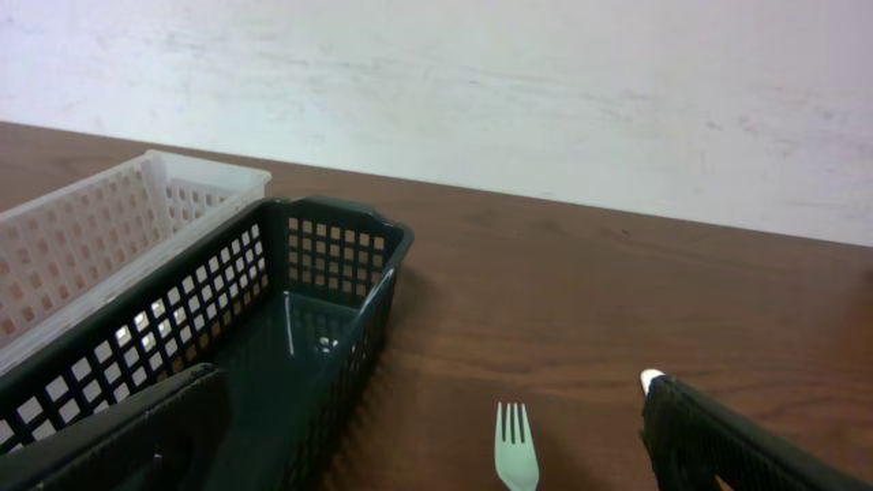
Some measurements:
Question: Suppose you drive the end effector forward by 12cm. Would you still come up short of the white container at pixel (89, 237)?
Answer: Yes.

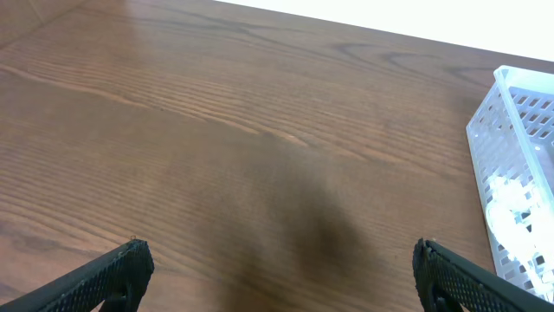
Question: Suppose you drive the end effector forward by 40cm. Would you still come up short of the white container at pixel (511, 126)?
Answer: No.

